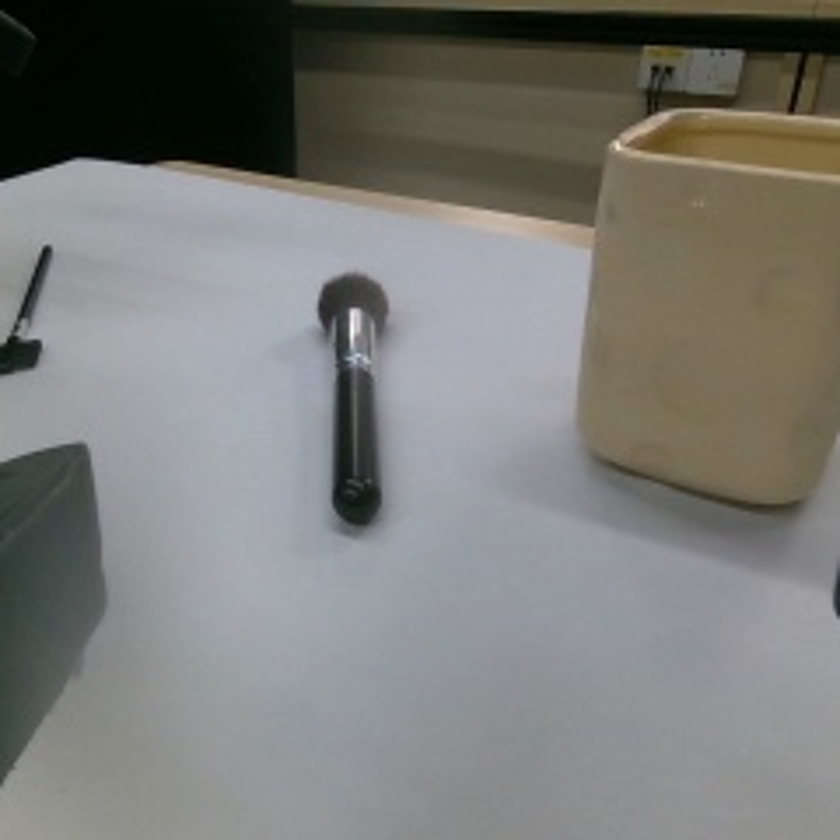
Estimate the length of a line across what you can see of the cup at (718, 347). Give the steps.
Real size ≈ 12.9 cm
Opposite edges: (684, 484), (776, 118)
Size in the image = sqrt((776 - 684)^2 + (484 - 118)^2) = 377 px
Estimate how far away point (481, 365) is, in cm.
33.8
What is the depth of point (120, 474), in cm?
27.4
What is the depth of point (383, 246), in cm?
47.4
